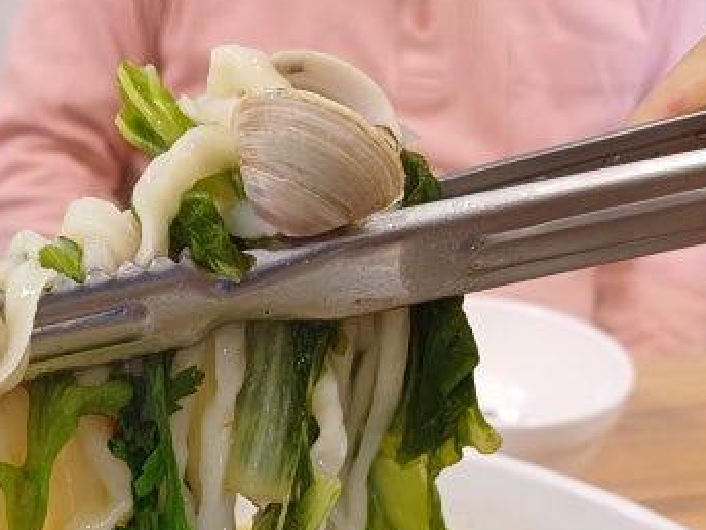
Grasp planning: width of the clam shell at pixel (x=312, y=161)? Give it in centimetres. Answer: 3.4 cm
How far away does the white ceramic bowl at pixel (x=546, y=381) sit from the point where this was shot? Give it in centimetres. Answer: 57.8 cm
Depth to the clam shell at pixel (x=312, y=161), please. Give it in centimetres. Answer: 30.0 cm
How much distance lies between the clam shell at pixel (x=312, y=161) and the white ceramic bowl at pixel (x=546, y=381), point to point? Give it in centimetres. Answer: 29.9 cm
